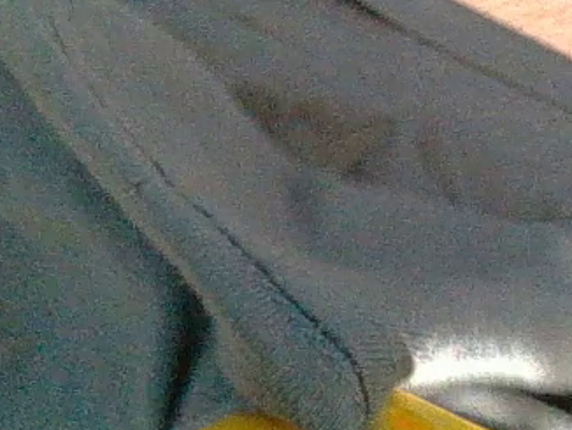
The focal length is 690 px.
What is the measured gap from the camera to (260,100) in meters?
0.24

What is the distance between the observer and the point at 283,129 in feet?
0.82

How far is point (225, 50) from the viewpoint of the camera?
243 mm

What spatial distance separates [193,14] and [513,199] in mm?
161

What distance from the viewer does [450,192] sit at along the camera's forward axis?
11.36 inches

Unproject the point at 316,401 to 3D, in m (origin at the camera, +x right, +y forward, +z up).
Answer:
(0.004, 0.080, -0.021)

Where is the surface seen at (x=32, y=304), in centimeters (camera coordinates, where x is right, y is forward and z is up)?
(-6.3, 17.7, -2.2)

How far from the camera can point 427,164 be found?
0.935ft

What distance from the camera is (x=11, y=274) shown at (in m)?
0.18

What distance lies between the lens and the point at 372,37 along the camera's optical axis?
0.936 ft

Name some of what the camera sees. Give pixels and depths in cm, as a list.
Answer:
- shirt (306, 141): 25.5 cm

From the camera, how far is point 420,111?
0.948ft
